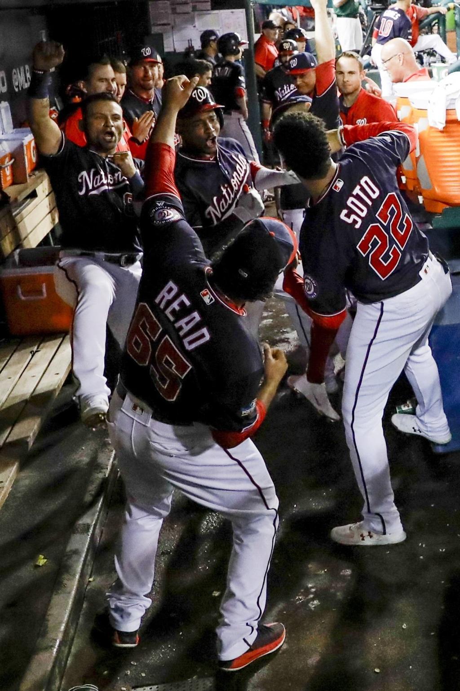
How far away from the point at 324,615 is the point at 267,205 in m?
7.19

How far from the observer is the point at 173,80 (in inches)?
139

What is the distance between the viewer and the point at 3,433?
4227 millimetres

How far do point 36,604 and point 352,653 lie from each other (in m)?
1.51

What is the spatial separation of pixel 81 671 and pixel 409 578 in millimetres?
1594

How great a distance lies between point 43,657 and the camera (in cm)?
318

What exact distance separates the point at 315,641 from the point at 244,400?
1323mm

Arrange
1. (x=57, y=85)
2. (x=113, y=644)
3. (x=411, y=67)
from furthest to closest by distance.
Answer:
(x=57, y=85), (x=411, y=67), (x=113, y=644)

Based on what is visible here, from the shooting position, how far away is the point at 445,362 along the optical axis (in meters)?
4.67

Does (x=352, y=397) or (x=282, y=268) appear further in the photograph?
(x=352, y=397)

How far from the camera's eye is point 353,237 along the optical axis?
11.0 feet

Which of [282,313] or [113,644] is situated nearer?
[113,644]

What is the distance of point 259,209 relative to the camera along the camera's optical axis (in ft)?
16.3

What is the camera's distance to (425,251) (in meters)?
3.71

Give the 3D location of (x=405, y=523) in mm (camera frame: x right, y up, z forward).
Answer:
(946, -959, 4035)

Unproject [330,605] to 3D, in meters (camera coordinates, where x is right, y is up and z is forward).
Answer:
(0.48, -1.23, 3.53)

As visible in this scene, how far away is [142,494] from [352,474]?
5.73 ft

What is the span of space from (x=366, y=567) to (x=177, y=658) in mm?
1047

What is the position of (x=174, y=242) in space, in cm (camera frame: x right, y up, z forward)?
(-22, 41, 295)

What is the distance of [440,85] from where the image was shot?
4672 millimetres

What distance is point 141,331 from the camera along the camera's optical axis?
2.95 m

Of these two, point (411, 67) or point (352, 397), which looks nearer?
point (352, 397)

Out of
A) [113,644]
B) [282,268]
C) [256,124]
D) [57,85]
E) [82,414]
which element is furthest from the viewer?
[256,124]
